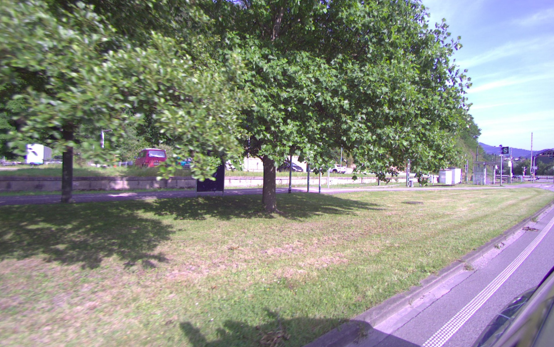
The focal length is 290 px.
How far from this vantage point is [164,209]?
406 inches

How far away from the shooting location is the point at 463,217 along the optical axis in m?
9.33

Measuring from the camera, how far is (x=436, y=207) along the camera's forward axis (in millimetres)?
12302

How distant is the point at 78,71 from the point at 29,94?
0.39 meters

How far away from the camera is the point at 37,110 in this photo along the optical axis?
7.44 ft

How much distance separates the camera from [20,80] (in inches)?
89.0

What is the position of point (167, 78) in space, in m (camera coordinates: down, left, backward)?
(-0.87, 1.04, -2.74)

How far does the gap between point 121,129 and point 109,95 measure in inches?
20.5

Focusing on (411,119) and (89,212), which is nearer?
(411,119)

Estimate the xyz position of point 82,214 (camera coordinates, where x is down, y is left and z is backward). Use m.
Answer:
(1.20, 6.02, -8.94)

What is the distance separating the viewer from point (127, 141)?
8.13 ft

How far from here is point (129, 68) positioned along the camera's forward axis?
2.49 meters

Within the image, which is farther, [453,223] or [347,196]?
[347,196]

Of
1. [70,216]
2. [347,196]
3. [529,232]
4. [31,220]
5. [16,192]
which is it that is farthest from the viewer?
[16,192]

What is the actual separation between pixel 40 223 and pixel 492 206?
16.1 m

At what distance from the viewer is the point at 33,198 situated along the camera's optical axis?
10.8m

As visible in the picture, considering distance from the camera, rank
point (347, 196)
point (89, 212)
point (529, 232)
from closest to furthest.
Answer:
point (529, 232) → point (89, 212) → point (347, 196)

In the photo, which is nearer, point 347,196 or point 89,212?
point 89,212

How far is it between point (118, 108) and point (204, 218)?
6937 millimetres

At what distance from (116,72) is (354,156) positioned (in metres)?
5.64

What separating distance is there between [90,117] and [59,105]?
249mm

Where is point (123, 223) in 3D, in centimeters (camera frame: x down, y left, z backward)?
(136, 433, -816)

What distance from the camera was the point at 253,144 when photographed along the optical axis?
1454cm
